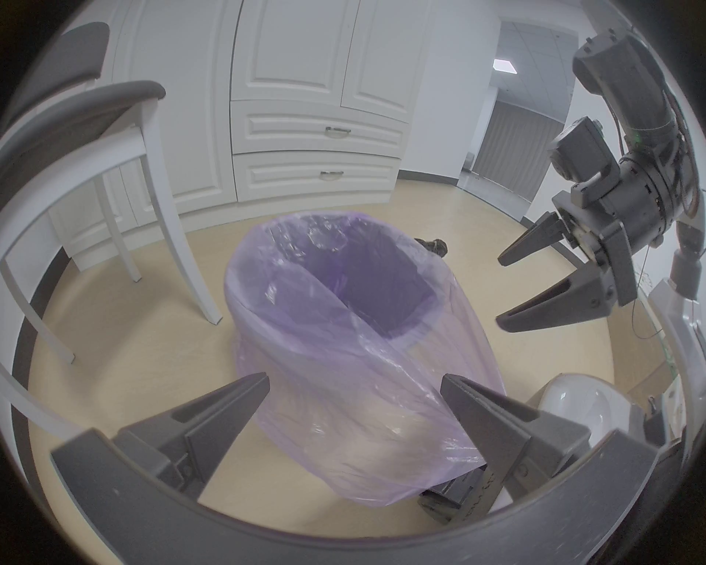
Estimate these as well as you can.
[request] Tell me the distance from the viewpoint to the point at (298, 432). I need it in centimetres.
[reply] 24.4
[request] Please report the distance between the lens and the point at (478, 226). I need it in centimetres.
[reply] 109.8
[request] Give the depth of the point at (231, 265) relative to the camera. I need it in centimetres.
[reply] 16.8
